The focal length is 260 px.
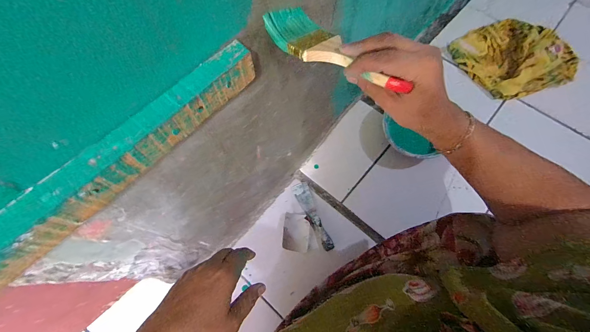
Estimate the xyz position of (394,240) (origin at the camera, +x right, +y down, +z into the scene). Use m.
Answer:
(0.182, 0.137, 0.475)

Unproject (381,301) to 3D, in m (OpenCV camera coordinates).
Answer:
(0.097, 0.152, 0.290)

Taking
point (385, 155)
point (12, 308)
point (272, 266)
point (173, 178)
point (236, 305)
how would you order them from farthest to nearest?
point (385, 155) > point (272, 266) > point (12, 308) > point (173, 178) > point (236, 305)

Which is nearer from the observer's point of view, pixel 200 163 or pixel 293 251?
pixel 200 163

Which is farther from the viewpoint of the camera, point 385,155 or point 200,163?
point 385,155

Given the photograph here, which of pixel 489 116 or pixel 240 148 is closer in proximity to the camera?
pixel 240 148

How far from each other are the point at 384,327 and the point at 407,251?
0.195 meters

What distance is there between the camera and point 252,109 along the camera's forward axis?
1.353 feet

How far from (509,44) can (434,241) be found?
91.9 cm

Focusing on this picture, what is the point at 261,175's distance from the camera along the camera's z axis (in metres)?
0.624

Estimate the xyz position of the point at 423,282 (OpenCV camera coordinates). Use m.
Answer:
(0.149, 0.136, 0.302)

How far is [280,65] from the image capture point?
1.308ft

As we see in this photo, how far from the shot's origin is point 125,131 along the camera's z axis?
0.240 metres

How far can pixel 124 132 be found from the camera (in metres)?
0.240

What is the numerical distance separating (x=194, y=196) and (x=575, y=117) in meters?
1.238

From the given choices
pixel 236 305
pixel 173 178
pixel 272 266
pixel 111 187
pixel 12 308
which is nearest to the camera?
pixel 111 187

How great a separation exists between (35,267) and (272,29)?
1.201 ft

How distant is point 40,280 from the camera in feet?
0.941

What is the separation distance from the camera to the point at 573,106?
0.882 metres

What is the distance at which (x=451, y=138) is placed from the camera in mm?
293

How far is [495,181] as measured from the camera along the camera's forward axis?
1.020 feet

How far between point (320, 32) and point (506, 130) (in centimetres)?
86.9

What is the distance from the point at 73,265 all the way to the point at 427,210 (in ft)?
2.530
